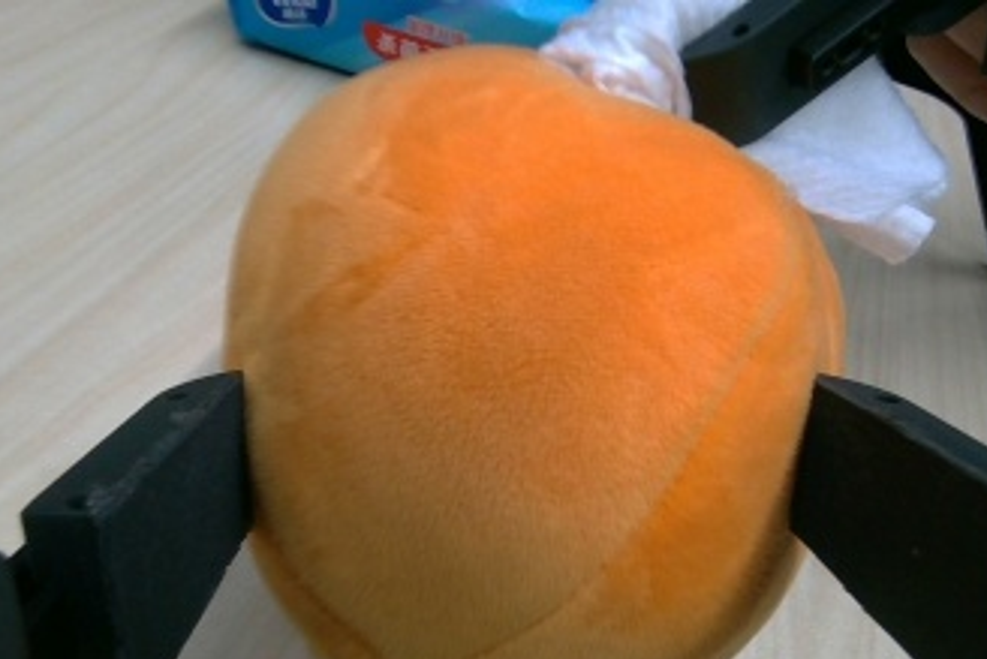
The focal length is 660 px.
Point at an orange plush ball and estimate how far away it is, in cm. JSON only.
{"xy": [531, 374], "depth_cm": 7.5}
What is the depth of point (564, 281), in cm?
7.7
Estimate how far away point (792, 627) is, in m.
0.165
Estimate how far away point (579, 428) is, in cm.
7.5
